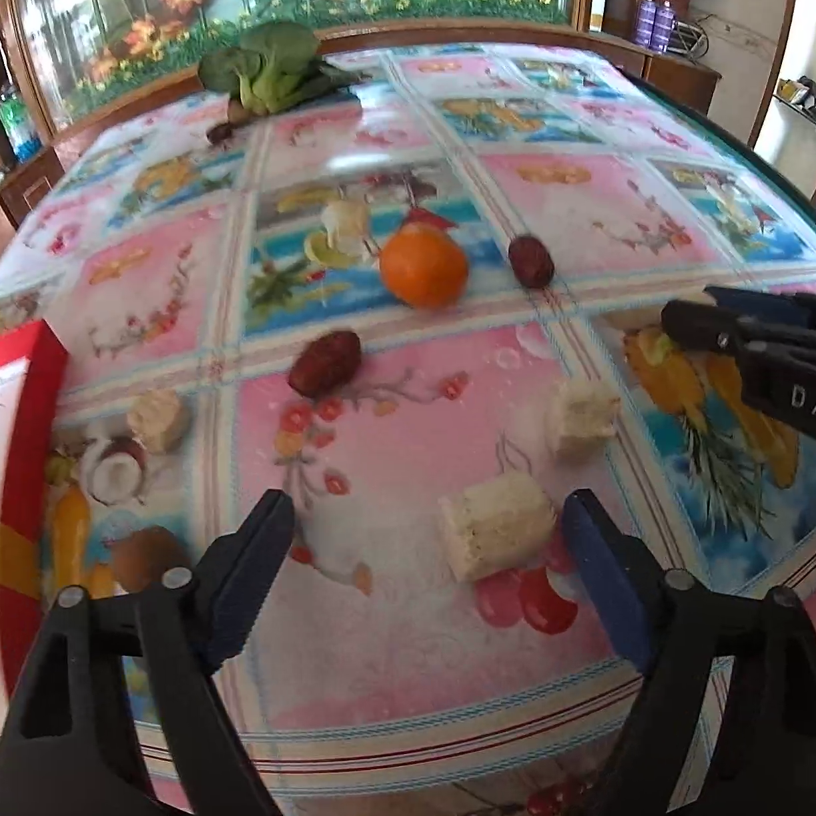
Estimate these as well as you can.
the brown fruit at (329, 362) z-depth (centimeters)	13.9
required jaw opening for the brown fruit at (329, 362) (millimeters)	19
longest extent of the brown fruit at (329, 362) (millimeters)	29
